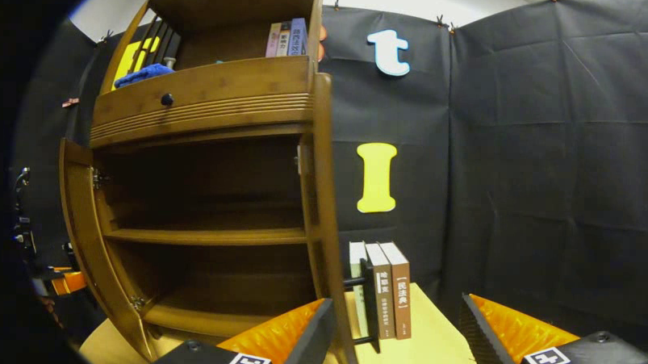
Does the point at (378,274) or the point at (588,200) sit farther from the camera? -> The point at (588,200).
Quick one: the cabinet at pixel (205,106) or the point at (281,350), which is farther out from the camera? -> The cabinet at pixel (205,106).
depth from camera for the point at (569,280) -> 0.344 m.
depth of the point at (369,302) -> 0.258 m.
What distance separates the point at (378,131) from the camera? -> 0.702 m.
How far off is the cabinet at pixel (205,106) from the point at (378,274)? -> 0.305 m.
